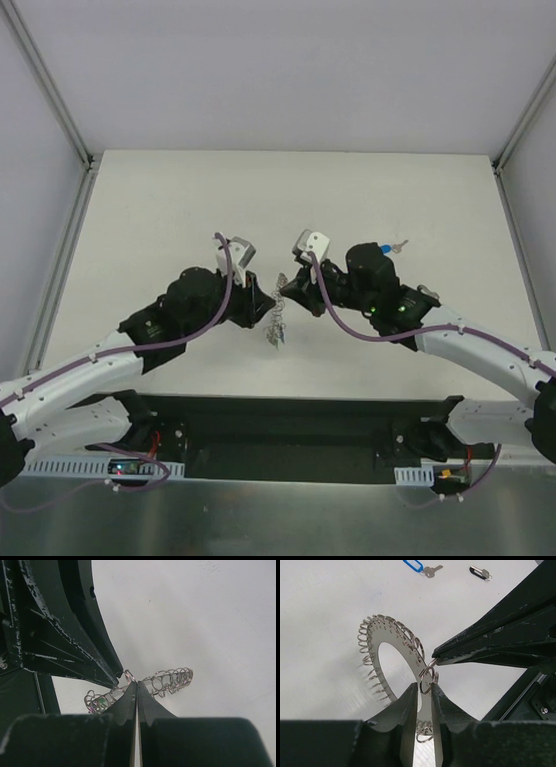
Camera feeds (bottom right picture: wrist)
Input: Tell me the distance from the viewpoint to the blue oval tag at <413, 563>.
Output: It's roughly 38.8 centimetres from the lens.
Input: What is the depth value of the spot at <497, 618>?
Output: The camera is 11.2 centimetres from the spot at <497, 618>.
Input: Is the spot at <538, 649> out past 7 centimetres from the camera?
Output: Yes.
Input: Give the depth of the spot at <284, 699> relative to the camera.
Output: It's roughly 25.8 centimetres from the lens.
